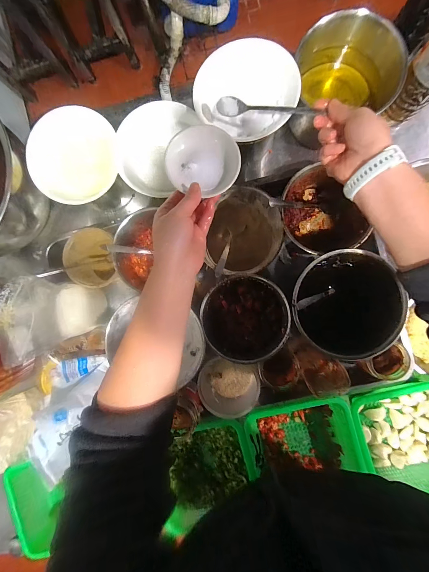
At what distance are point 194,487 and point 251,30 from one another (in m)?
1.799

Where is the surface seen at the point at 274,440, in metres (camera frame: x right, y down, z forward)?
(0.113, 0.288, 0.487)

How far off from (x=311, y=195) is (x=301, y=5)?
1.474m

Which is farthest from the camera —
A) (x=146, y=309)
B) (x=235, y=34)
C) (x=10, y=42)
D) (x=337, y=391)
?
(x=10, y=42)

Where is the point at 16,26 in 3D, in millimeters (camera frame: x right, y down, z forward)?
(-858, -1125, 1131)

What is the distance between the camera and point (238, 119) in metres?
0.418

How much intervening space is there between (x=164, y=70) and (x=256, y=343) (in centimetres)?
148.2

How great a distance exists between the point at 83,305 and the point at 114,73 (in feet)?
4.953

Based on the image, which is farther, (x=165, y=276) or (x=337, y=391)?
(x=337, y=391)

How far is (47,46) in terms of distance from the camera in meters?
1.201

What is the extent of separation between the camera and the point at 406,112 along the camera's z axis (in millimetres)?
427

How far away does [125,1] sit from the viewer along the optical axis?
118.5cm

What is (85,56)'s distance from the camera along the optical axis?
1.250 meters

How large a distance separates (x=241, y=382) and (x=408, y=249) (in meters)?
0.340

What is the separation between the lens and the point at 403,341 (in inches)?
17.18

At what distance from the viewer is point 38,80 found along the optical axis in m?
1.399

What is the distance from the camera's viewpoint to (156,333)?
0.278m

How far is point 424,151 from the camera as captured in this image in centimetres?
49.0

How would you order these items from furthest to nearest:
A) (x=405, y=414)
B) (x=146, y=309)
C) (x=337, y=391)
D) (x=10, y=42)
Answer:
(x=10, y=42) → (x=405, y=414) → (x=337, y=391) → (x=146, y=309)

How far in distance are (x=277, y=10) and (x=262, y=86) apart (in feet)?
4.669

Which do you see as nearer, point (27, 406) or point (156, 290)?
point (156, 290)

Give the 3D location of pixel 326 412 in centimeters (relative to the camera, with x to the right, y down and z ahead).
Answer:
(20.5, 23.1, 47.6)

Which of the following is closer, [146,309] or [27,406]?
[146,309]
